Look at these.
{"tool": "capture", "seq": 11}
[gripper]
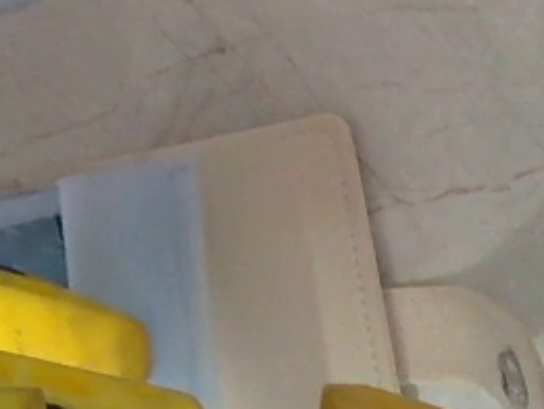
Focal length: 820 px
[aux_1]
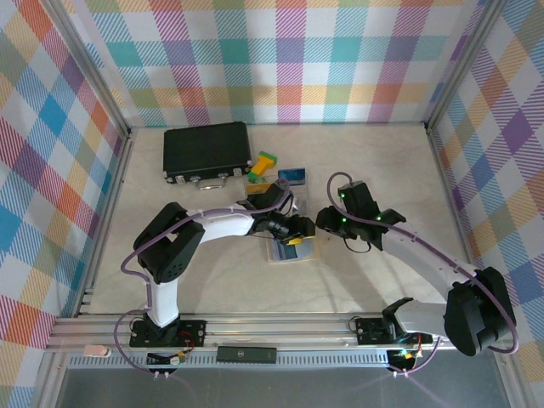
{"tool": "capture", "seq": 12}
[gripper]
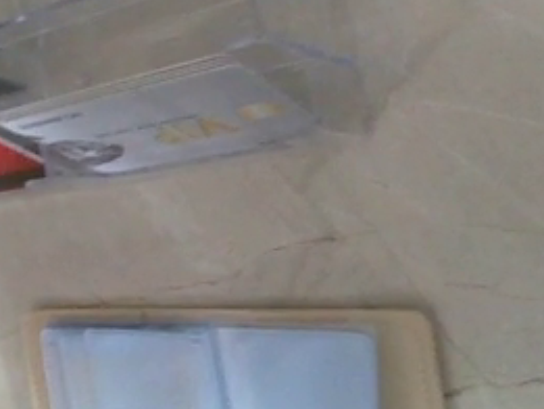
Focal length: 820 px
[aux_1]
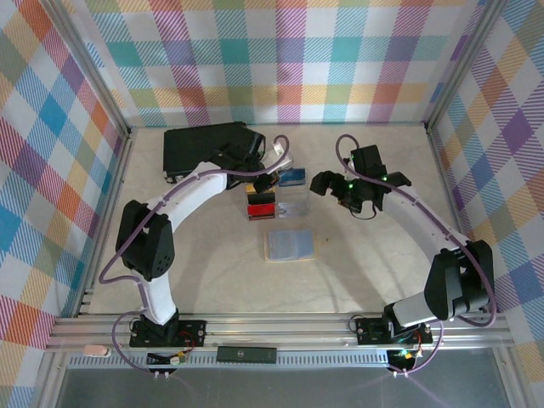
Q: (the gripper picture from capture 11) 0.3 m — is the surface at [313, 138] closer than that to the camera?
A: Yes
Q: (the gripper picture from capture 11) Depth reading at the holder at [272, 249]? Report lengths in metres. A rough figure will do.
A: Around 0.21 m.
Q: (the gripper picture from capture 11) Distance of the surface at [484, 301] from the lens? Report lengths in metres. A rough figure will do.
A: The depth is 0.19 m.
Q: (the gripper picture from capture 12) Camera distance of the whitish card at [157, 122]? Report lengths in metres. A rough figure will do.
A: I'd estimate 0.23 m.
